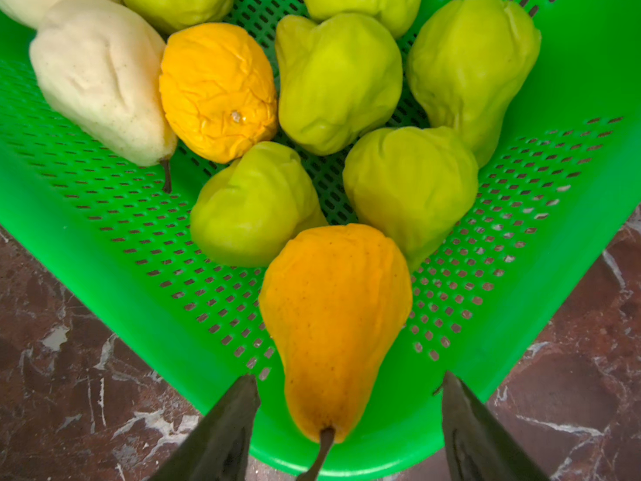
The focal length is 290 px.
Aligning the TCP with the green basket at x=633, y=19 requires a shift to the right.
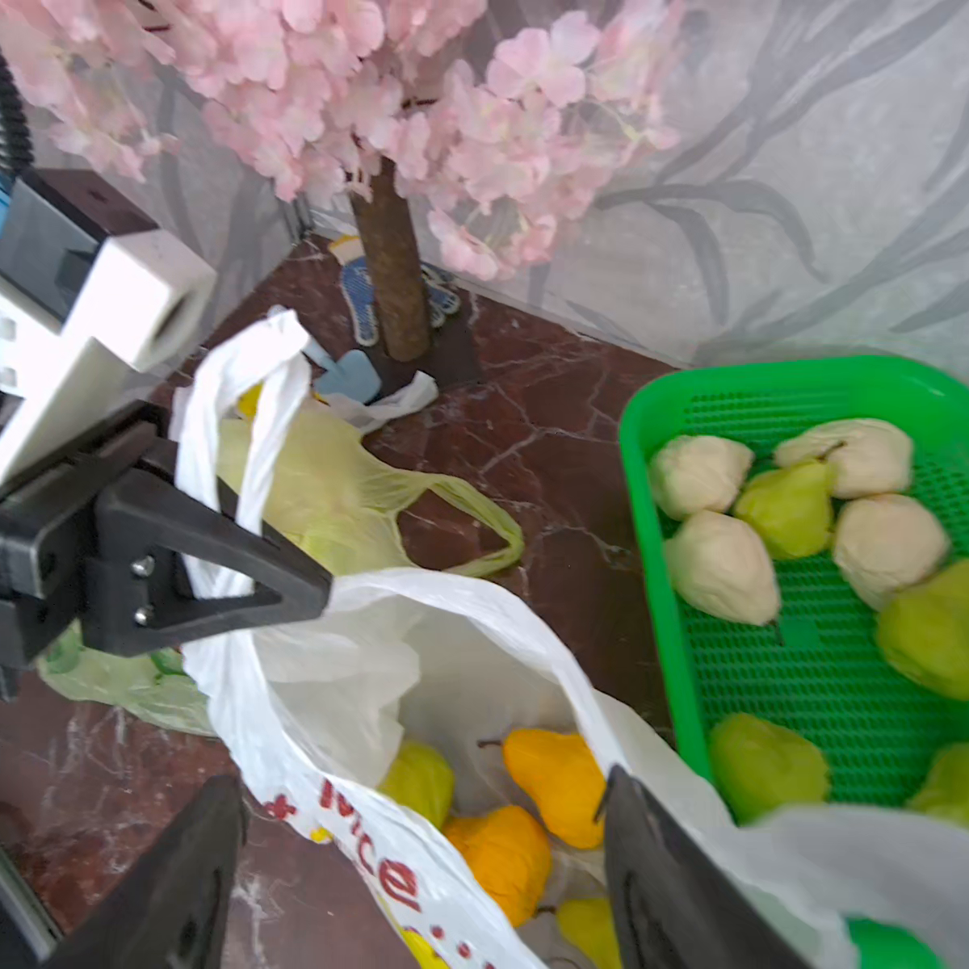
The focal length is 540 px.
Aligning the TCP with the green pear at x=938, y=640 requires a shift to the right.
